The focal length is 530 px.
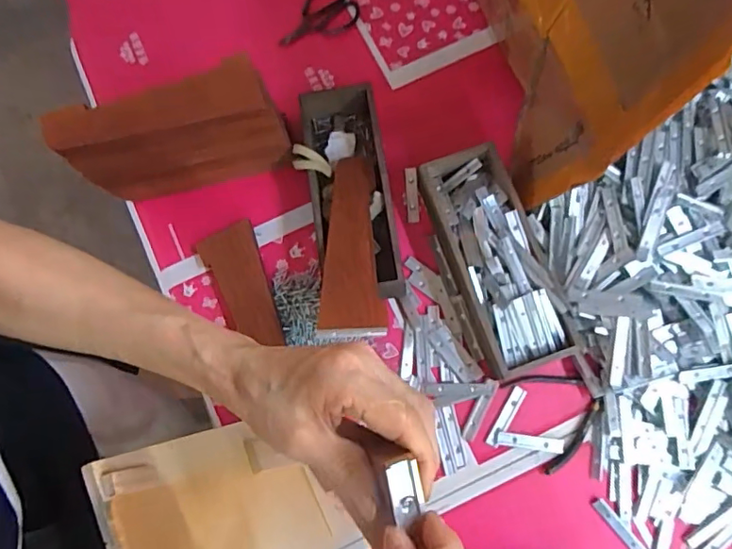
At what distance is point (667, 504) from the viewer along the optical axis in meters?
0.620

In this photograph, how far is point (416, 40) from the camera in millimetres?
792

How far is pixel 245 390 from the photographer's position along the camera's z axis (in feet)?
0.859

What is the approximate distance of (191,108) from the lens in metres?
0.599

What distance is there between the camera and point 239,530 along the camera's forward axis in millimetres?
394

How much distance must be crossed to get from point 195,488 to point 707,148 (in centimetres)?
64.9

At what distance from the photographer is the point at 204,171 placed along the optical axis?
0.697 metres

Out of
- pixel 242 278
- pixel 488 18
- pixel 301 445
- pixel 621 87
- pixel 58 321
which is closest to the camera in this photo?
pixel 301 445

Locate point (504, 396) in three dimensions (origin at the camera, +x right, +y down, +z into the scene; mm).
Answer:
(172, 152, 655)

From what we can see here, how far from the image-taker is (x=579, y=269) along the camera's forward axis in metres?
0.630

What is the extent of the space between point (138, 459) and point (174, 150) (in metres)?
0.416

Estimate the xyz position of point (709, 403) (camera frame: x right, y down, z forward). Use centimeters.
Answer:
(40.0, 15.0, 61.3)

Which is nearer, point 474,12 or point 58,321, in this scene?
point 58,321

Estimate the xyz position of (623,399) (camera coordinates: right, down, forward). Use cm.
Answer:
(31.1, 15.1, 63.7)

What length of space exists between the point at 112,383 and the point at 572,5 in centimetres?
61.3

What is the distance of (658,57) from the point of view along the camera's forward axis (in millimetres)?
420

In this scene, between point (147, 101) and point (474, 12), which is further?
point (474, 12)

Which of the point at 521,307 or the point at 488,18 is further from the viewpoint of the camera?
the point at 488,18

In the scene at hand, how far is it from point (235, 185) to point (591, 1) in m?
0.494

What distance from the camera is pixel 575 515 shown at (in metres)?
0.622

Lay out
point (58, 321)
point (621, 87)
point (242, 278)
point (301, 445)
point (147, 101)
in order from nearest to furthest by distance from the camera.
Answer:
point (301, 445) < point (58, 321) < point (621, 87) < point (147, 101) < point (242, 278)

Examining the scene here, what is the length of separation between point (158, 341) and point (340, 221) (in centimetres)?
40.7

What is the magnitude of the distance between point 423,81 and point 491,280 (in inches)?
12.84
